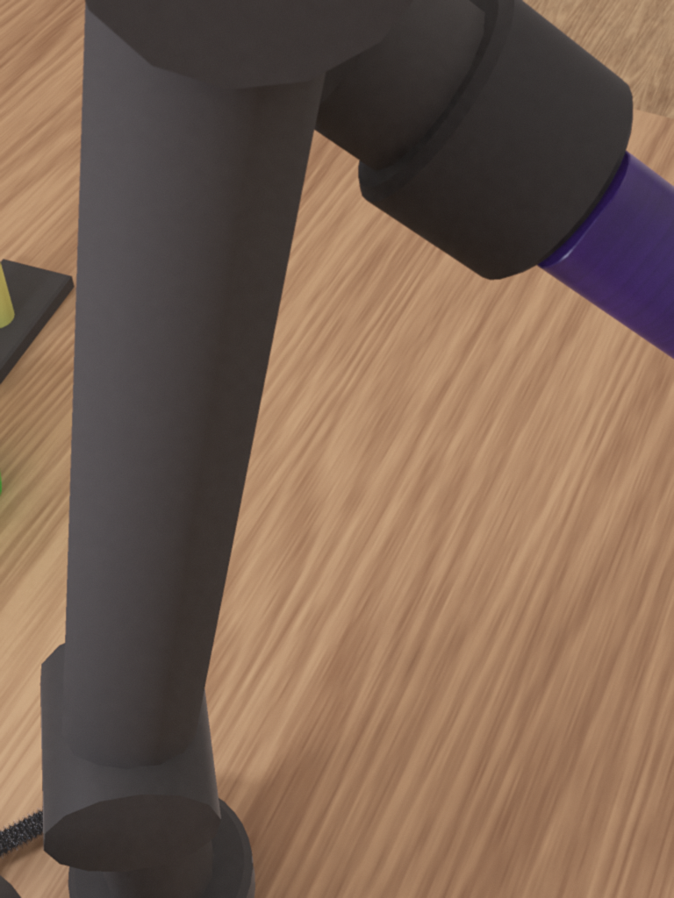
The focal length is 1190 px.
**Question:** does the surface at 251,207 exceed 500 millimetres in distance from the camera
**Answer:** No

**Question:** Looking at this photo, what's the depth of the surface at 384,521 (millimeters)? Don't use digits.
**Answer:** Seven hundred seventy-two millimetres

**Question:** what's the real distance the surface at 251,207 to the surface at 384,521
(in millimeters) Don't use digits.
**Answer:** Five hundred eighteen millimetres

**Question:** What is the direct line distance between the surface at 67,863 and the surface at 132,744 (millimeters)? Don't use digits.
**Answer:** Seventy-eight millimetres

